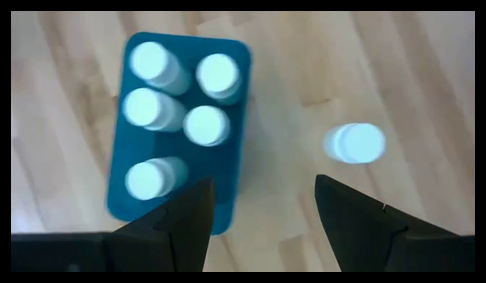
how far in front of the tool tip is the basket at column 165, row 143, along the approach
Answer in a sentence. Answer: The basket at column 165, row 143 is 0.19 m ahead.
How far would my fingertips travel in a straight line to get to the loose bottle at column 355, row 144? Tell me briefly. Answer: roughly 0.15 m
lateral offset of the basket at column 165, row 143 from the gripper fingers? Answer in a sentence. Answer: My estimate is 0.11 m to the left.
